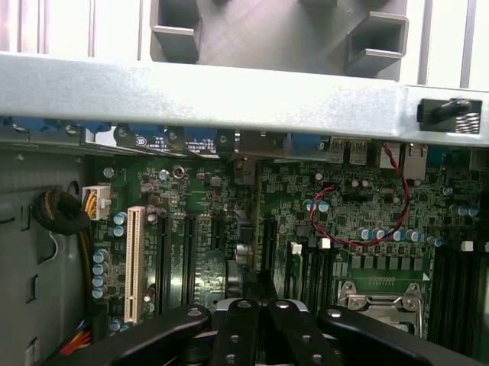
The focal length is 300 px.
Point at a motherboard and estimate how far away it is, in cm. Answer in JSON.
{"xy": [204, 217], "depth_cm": 23.7}
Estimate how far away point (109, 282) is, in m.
0.234
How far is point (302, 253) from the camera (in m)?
0.233
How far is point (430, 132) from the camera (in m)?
0.089
